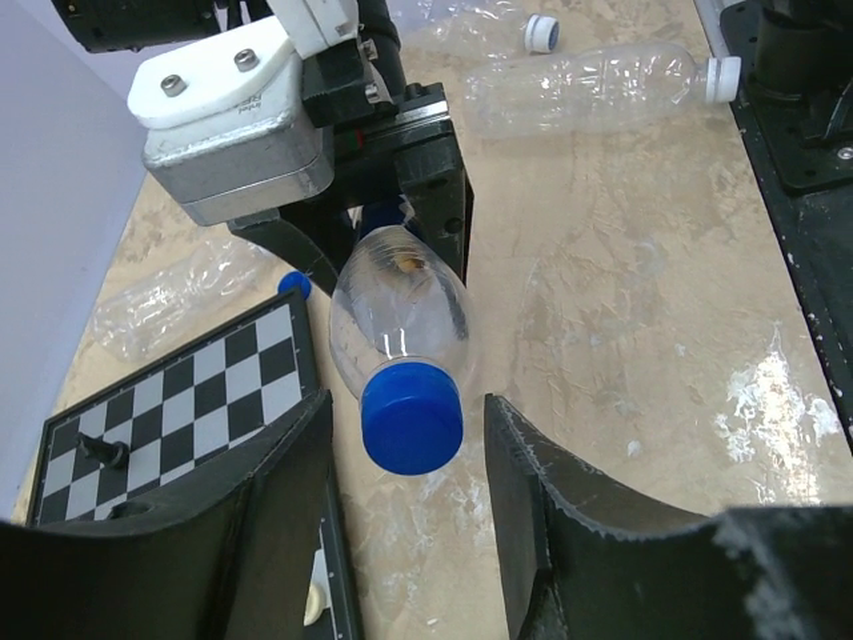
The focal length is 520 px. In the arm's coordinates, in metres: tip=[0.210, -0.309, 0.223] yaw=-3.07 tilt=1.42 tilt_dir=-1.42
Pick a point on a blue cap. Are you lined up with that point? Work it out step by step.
Blue cap: pixel (409, 400)
Going straight down, the gripper lands at: (406, 410)
Offset right in the image ≈ 0.005 m
Offset up in the image ≈ 0.000 m
Image right, in the arm's axes = (cos(yaw), sin(yaw)) = (cos(-3.07), sin(-3.07)) = (-0.997, -0.072)
Image up, in the arm's axes = (-sin(yaw), cos(yaw)) = (0.072, -0.997)
Move = offset right × image right + offset up × image up = 0.005 × (-0.997, -0.072) + 0.000 × (0.072, -0.997) = (-0.005, 0.000) m
Target = tip + move = (0.210, -0.309) + (-0.005, 0.000) = (0.205, -0.309) m
Length of the move = √((-0.005)² + 0.000²) = 0.005 m
Lined up (within 0.02 m)? 0.005 < 0.02, so yes
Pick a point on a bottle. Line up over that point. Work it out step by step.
Bottle: pixel (620, 87)
Going straight down, the gripper lands at: (406, 410)
Offset right in the image ≈ 0.093 m
Offset up in the image ≈ 0.311 m
Image right, in the arm's axes = (cos(yaw), sin(yaw)) = (cos(-3.07), sin(-3.07)) = (-0.997, -0.072)
Image up, in the arm's axes = (-sin(yaw), cos(yaw)) = (0.072, -0.997)
Move = offset right × image right + offset up × image up = 0.093 × (-0.997, -0.072) + 0.311 × (0.072, -0.997) = (-0.070, -0.317) m
Target = tip + move = (0.210, -0.309) + (-0.070, -0.317) = (0.140, -0.626) m
Length of the move = √((-0.070)² + (-0.317)²) = 0.325 m
Lined up before moving (within 0.02 m)? 0.325 ≥ 0.02, so no
